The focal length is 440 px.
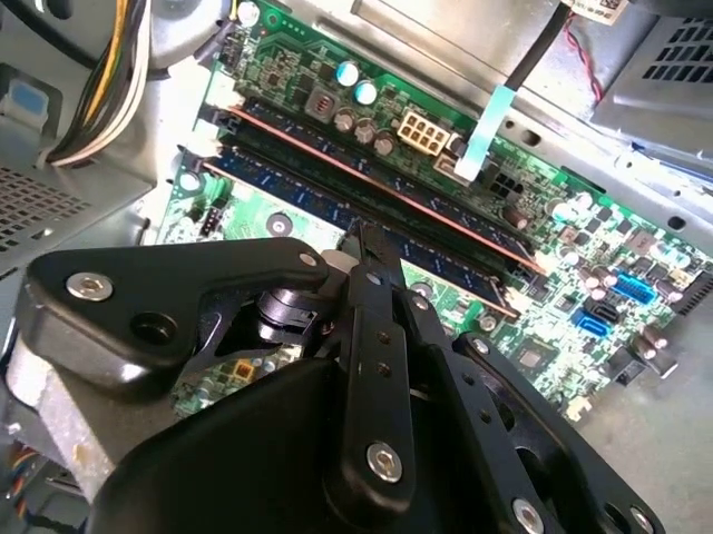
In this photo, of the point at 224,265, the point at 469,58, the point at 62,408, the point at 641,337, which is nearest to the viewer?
the point at 62,408

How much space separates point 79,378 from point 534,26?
0.20 meters

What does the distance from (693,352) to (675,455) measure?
0.157 feet

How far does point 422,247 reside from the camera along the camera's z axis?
0.624 feet

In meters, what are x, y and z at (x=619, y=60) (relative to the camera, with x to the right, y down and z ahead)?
(0.111, -0.086, 0.183)

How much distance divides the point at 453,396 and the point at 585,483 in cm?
2.9

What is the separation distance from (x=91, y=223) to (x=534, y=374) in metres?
0.22

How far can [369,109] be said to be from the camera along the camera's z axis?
0.18 m

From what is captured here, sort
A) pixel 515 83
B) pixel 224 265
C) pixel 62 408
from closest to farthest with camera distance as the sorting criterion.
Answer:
pixel 62 408
pixel 224 265
pixel 515 83

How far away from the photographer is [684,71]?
0.14 m

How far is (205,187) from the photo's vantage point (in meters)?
0.20

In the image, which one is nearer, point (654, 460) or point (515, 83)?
point (515, 83)

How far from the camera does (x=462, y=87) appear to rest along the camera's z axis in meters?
0.18

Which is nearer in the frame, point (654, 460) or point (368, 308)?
point (368, 308)

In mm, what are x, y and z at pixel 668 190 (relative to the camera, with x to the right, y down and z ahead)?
(146, -35, 203)

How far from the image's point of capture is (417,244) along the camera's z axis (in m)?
0.19

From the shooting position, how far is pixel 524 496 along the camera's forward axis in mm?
67

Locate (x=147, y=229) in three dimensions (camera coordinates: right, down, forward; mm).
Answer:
(-100, -18, 212)

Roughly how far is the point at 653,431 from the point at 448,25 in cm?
20.6

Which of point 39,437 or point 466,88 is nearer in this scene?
point 39,437

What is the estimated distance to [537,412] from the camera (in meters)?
0.10

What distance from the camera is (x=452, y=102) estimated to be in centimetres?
18.4

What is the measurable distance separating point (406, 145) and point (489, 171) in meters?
0.04
